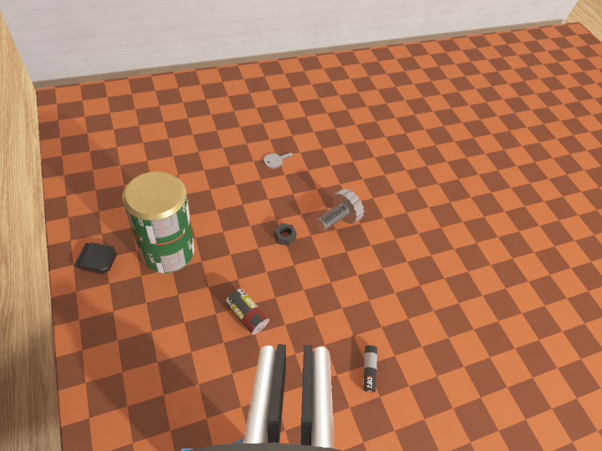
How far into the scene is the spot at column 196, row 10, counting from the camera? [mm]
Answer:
767 mm.
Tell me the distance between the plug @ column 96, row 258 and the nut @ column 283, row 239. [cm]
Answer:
23 cm.
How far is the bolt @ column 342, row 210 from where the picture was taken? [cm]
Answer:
63 cm.
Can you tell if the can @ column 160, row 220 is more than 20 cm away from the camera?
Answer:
Yep.
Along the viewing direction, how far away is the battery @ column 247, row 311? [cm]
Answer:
53 cm.
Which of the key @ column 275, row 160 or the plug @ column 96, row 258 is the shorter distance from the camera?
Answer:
The plug.
